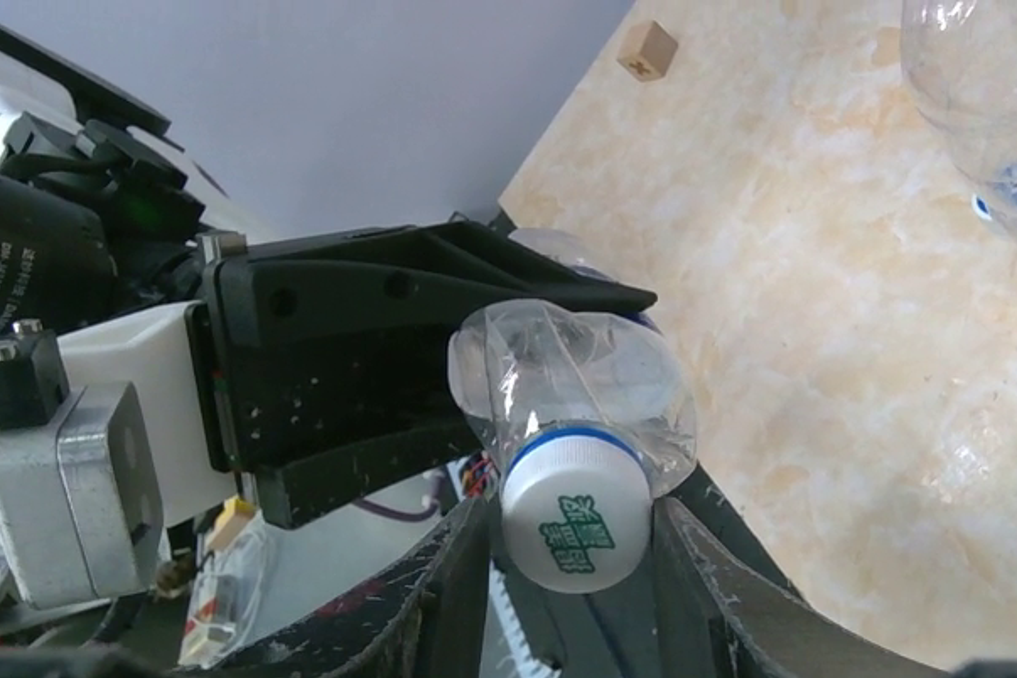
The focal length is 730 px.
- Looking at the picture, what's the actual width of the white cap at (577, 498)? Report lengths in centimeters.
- 2.7 cm
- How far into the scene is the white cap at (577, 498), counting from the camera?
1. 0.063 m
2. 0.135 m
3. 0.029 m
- 2
